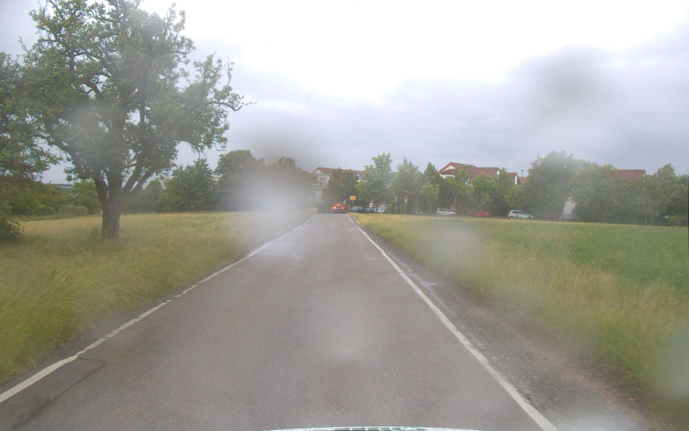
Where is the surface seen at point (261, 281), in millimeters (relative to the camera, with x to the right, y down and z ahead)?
(-1764, 1314, 11551)

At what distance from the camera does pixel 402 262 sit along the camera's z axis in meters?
16.2

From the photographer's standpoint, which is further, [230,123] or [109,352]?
[230,123]

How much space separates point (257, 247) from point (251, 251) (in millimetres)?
1755

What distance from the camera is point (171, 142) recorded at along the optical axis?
19.8 m

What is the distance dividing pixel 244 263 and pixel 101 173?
21.8 feet

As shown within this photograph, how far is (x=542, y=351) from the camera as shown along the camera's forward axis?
637 cm

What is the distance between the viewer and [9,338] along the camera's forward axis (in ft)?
17.8

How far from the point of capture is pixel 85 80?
765 inches

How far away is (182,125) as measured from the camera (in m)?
18.2

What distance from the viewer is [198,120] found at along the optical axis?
17116 mm

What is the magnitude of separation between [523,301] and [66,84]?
45.5 feet

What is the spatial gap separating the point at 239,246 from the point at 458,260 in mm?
7835

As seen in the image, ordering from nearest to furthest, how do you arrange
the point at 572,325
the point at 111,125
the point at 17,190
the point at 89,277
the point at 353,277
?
1. the point at 572,325
2. the point at 89,277
3. the point at 353,277
4. the point at 111,125
5. the point at 17,190

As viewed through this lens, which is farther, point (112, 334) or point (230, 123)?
point (230, 123)

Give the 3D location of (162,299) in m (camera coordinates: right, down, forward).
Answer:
(-3.17, 1.41, 9.78)

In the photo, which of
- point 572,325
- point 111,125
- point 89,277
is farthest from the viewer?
point 111,125

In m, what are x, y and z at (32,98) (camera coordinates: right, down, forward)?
(-9.65, -3.29, 17.61)

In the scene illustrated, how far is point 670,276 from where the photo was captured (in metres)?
10.2

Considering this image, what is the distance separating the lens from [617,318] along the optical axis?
244 inches

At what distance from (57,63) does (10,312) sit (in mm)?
15230

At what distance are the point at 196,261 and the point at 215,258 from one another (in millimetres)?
2477

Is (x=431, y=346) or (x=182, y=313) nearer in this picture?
(x=431, y=346)
